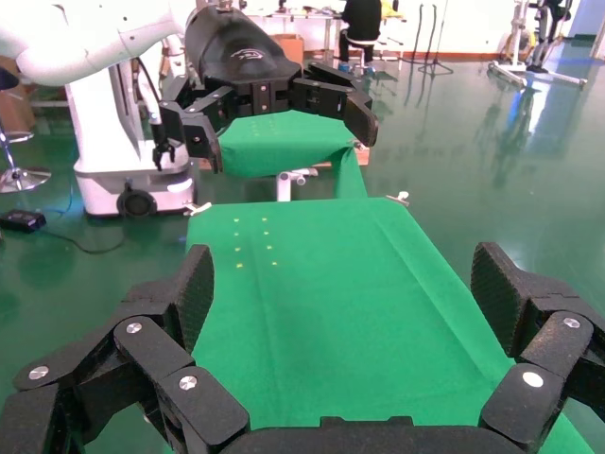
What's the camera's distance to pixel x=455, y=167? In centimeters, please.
Roughly 306.2 cm.
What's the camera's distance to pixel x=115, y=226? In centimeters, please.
Roughly 247.6 cm.
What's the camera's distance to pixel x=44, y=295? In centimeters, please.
Roughly 198.1 cm.
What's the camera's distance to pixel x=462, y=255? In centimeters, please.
Roughly 218.2 cm.
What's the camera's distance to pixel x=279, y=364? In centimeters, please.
Roughly 70.3 cm.
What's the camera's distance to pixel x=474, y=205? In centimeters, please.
Roughly 260.4 cm.
